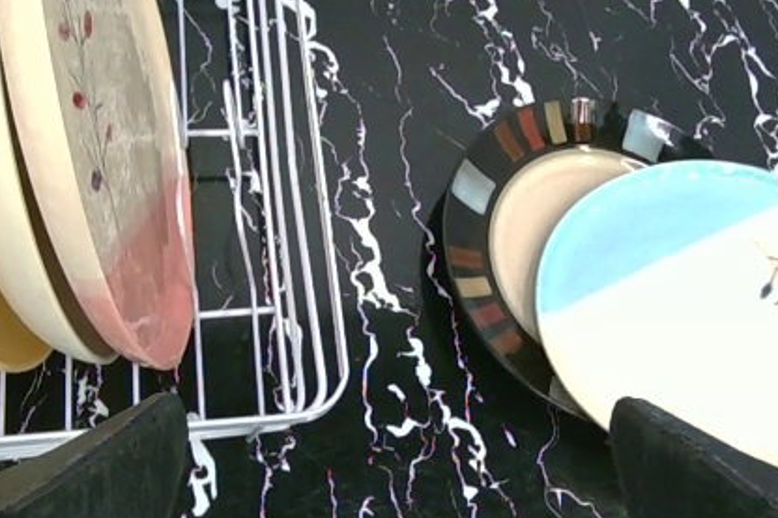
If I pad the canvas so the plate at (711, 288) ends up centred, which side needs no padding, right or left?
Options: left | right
left
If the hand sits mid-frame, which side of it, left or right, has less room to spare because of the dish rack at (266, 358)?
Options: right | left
left
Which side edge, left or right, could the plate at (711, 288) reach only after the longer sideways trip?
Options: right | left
left
